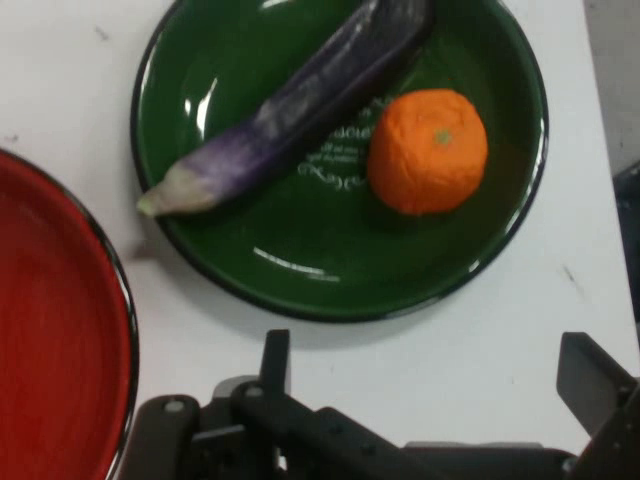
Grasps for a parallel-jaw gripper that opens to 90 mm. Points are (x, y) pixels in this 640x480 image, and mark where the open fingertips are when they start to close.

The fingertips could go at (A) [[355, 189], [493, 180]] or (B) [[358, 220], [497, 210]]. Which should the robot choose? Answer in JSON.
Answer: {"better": "A", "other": "slips"}

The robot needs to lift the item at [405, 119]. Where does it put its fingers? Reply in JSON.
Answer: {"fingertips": [[355, 124], [490, 199]]}

